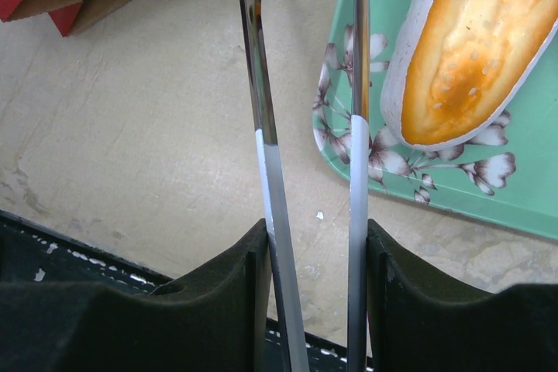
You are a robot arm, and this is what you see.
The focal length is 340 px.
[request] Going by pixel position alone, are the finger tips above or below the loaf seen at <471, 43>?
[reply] In the picture, the finger tips are below the loaf seen at <471, 43>.
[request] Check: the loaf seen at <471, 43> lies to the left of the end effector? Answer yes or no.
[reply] No
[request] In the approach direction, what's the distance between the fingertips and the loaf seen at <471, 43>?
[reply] About 7.5 cm along the axis.
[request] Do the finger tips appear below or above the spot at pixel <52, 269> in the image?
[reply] In the image, the finger tips are above the spot at pixel <52, 269>.
